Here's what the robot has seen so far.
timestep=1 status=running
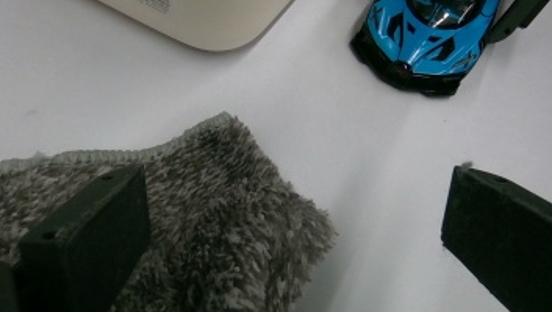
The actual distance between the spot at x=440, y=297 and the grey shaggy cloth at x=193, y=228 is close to 0.112m.
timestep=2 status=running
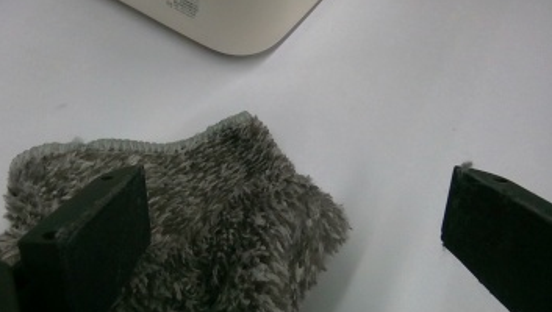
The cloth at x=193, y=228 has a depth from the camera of 0.118m.
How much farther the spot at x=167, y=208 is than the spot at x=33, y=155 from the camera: 0.021m.
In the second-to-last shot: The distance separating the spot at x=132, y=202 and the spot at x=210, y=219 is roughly 0.030m.
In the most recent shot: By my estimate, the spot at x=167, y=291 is 0.097m from the camera.
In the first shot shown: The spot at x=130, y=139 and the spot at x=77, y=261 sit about 0.110m from each other.
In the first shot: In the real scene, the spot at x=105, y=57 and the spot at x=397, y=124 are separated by 0.166m, point to point.
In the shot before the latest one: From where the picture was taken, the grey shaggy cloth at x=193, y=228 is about 0.110m away.
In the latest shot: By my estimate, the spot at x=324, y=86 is 0.204m from the camera.
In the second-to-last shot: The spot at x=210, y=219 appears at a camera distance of 0.108m.
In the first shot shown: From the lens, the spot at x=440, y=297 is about 0.148m away.
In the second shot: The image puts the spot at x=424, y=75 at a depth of 0.221m.
